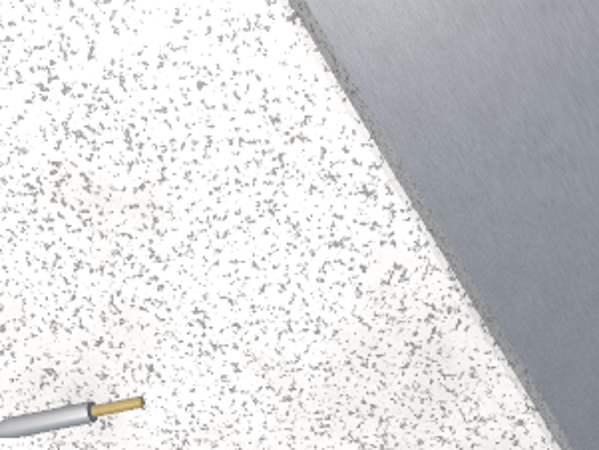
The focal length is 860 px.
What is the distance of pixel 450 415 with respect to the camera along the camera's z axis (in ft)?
0.92

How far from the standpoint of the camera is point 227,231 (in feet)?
0.87

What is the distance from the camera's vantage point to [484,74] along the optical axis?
1173mm

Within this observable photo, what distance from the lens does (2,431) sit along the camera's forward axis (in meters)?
0.29

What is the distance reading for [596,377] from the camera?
1318mm

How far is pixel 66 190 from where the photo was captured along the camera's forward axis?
10.49 inches

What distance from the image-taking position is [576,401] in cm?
133.7

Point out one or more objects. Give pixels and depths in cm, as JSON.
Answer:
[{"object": "plug", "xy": [60, 417], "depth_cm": 28.8}]
